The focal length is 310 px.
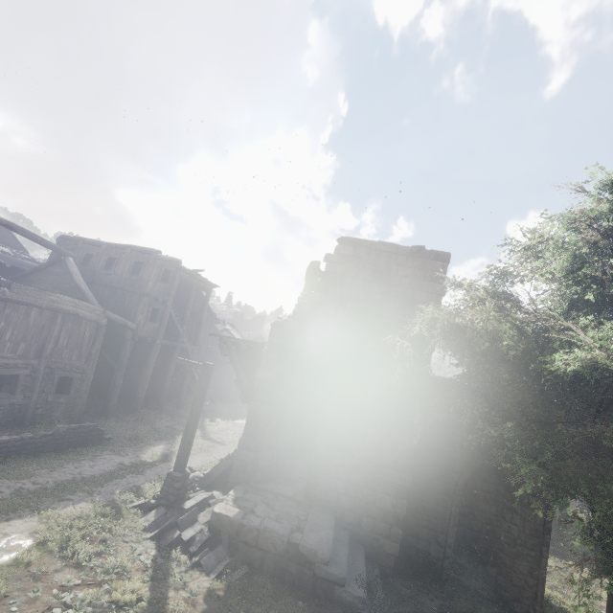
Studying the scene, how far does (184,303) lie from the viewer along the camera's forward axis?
88.1 feet

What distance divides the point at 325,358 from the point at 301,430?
6.89 m

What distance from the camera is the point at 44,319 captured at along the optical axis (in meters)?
14.0

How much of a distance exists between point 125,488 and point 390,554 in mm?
8909

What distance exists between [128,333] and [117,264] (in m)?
5.46

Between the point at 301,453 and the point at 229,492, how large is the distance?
6.31 metres

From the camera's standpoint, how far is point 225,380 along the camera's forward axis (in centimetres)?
3303

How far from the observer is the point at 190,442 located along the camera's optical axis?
10156 mm

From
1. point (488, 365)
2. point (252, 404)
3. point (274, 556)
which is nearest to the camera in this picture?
point (488, 365)

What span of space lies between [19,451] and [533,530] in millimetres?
17905

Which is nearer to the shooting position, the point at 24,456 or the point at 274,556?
the point at 274,556

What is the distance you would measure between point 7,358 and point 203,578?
483 inches

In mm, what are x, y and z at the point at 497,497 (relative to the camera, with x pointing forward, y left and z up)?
(13336, -8314, -8314)

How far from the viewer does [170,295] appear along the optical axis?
21.9 m

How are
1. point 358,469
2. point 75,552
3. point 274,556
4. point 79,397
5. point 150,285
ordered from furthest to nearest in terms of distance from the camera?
point 150,285, point 79,397, point 358,469, point 274,556, point 75,552

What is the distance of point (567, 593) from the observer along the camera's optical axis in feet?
42.8

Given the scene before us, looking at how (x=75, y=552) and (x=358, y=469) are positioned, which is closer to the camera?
(x=75, y=552)

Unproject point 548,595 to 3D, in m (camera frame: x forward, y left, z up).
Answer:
(11.79, -9.30, -11.11)

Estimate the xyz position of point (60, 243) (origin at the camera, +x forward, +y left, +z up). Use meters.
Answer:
(22.62, 18.14, 4.63)

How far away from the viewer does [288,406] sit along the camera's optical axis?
11.8 metres

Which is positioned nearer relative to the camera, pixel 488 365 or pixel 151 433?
pixel 488 365

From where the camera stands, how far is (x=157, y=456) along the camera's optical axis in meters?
13.9

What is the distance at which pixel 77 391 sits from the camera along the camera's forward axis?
16.0m
